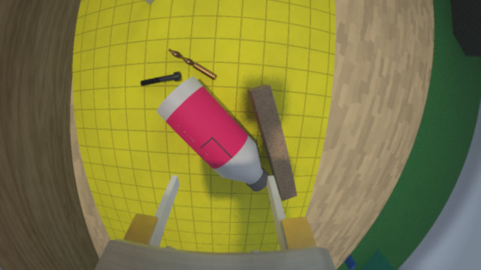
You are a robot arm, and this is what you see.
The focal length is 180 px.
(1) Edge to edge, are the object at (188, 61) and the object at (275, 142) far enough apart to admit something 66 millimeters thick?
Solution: Nope
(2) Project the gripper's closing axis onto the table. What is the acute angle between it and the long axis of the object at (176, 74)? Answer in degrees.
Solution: 6
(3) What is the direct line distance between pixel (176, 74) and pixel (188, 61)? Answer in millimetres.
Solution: 21
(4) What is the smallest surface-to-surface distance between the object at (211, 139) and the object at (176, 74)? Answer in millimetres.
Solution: 11
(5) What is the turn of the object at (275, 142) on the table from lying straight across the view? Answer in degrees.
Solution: 72
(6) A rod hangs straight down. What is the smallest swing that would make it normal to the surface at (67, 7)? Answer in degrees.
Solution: 90
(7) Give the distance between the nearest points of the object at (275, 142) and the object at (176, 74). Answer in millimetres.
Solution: 83
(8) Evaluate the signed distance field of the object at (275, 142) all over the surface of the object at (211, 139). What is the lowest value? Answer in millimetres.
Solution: 5
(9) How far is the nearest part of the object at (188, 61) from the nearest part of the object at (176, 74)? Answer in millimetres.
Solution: 13
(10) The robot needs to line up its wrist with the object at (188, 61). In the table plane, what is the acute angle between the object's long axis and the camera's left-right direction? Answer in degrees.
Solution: 34
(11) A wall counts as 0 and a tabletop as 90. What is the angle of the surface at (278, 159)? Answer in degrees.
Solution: 90
